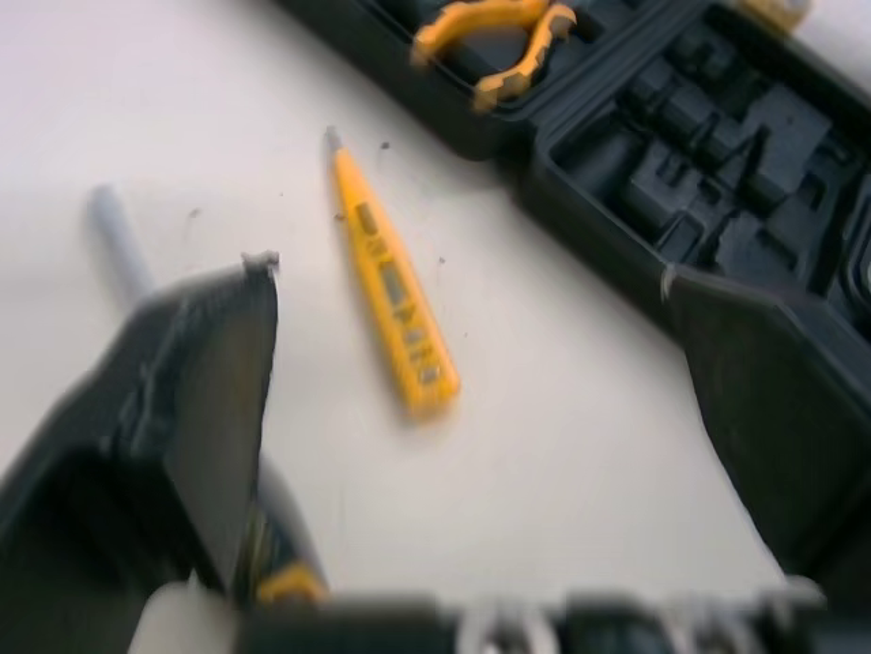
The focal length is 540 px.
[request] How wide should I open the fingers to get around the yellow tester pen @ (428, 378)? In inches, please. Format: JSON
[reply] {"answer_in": 0.7}
